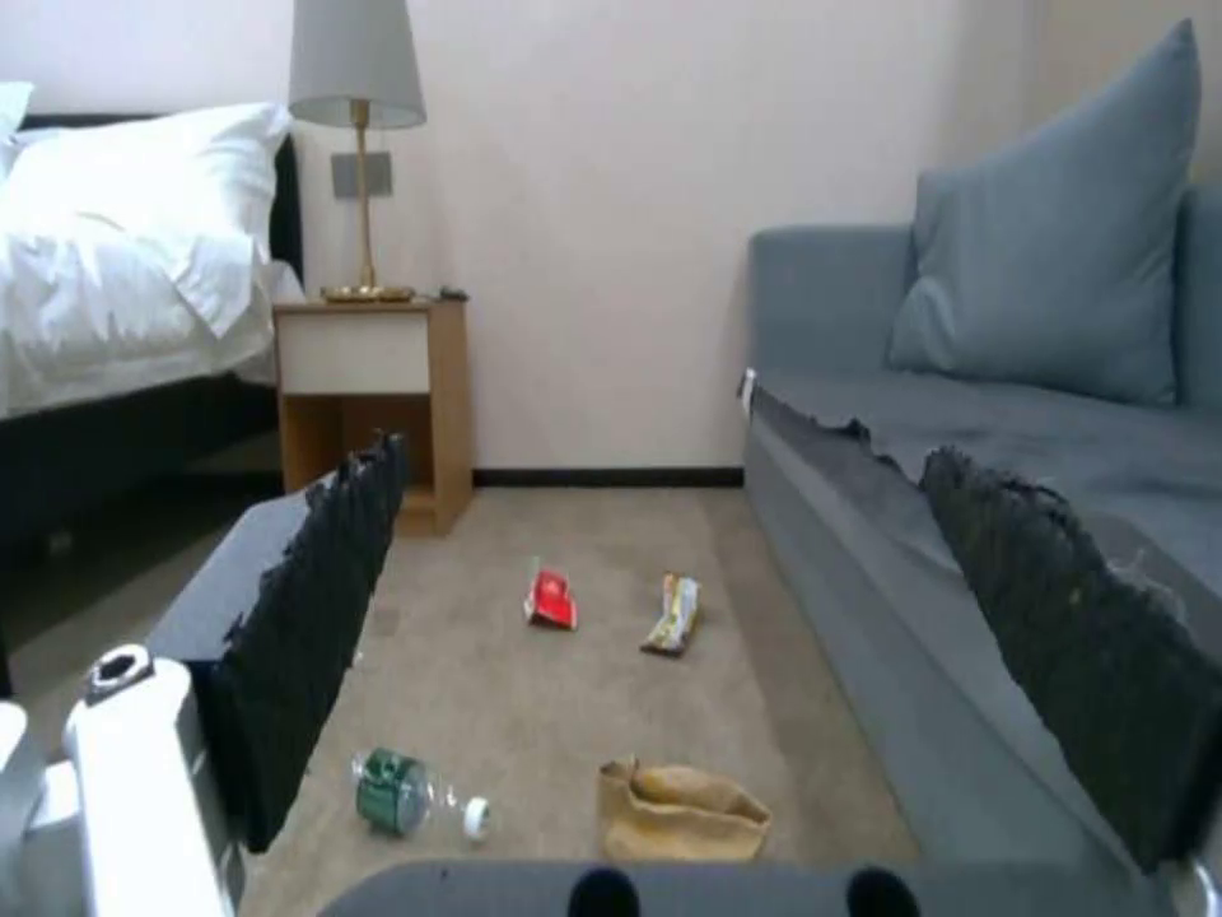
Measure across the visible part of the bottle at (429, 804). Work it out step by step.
Real size: about 16.2 cm
Opposite edges: (353, 779), (488, 824)
Size in the image = sqrt((488 - 353)^2 + (824 - 779)^2) = 142 px
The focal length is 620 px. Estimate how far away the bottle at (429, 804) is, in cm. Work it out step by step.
Distance = focal length * real size / size in the image = 620 * 16.2 / 142 = 70.7 cm
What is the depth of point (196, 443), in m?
1.368
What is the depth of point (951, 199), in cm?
149.3
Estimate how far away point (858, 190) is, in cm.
179.4
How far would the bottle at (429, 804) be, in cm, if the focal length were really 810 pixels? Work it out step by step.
Distance = focal length * real size / size in the image = 810 * 16.2 / 142 = 92.4 cm
